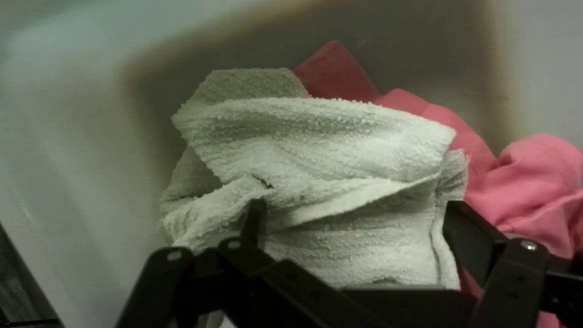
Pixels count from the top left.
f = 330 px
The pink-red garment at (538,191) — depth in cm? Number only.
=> 16.2
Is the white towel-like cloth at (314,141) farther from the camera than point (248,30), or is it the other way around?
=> point (248,30)
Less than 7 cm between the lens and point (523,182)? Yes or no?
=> no
